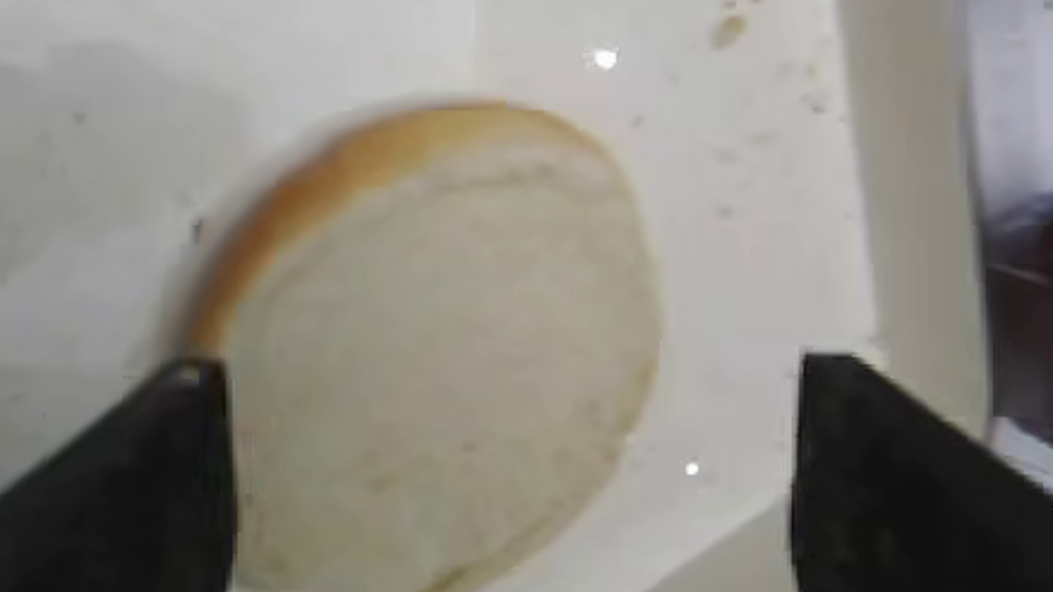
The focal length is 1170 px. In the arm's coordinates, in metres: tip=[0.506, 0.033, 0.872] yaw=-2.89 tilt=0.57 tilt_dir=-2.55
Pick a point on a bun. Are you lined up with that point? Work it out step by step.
Bun: pixel (440, 351)
Where the gripper would land: (232, 251)
Error right in the picture ~ 0.039 m
Error up in the picture ~ -0.025 m
Picture right, in the arm's axes = (cos(yaw), sin(yaw)) = (cos(-2.89), sin(-2.89)) = (-0.969, -0.249)
Picture up, in the arm's axes = (-sin(yaw), cos(yaw)) = (0.249, -0.969)
Move = error right * picture right + error up * picture up = 0.039 * (-0.969, -0.249) + (-0.025) * (0.249, -0.969) = (-0.044, 0.015) m
New position = tip + move = (0.506, 0.033) + (-0.044, 0.015) = (0.462, 0.048) m
Distance to move = sqrt((-0.044)**2 + 0.015**2) = 0.046 m
Lined up (within 0.02 m)? 0.046 >= 0.02, so no
